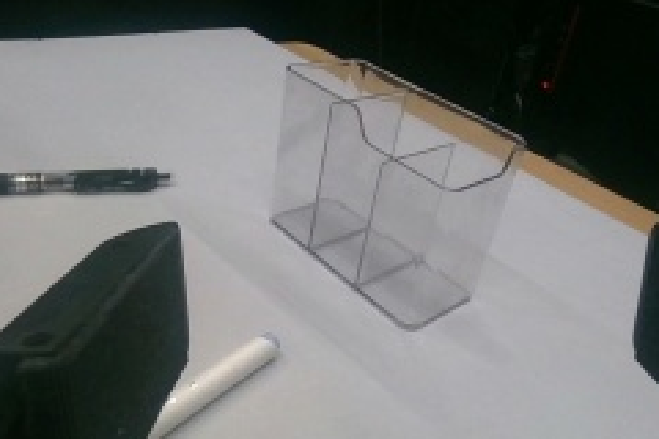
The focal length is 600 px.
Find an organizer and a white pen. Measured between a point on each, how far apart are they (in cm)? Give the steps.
Organizer: pixel (394, 165), depth ≈ 29.0 cm
White pen: pixel (221, 377), depth ≈ 25.1 cm
Gap in the image plane ≈ 11.9 cm
Depth gap = 29.0 − 25.1 = 3.9 cm
Straight-line distance = √(gap in the image plane² + depth gap²) = √(11.9² + 3.9²) = 12.5 cm
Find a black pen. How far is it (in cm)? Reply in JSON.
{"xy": [111, 179], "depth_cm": 37.8}
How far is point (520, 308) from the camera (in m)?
0.352
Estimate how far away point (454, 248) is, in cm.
30.6
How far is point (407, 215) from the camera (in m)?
0.292
